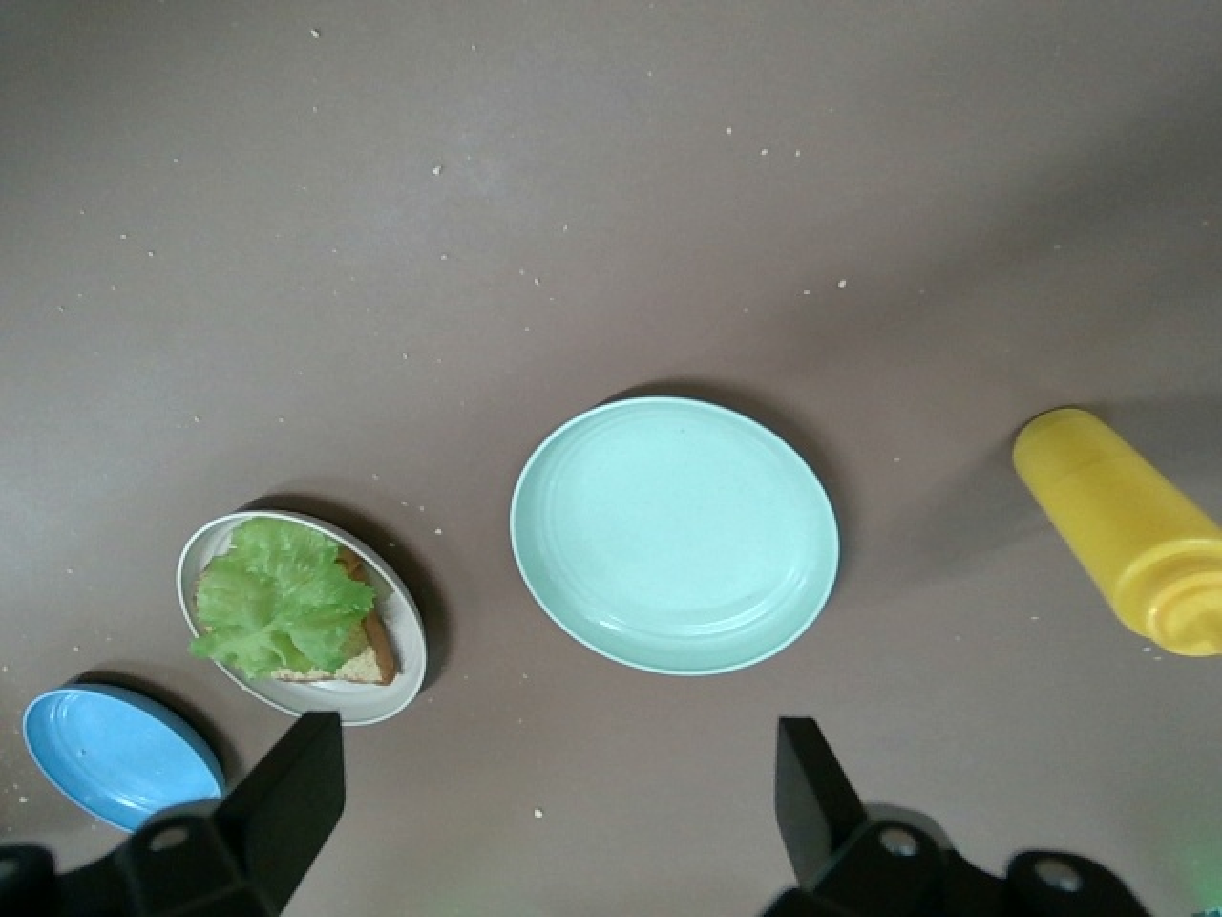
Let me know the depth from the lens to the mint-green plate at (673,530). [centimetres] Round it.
47 cm
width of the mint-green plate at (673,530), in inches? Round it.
8 in
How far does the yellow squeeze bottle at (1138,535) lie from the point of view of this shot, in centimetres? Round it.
29 cm
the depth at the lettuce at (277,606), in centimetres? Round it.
54 cm
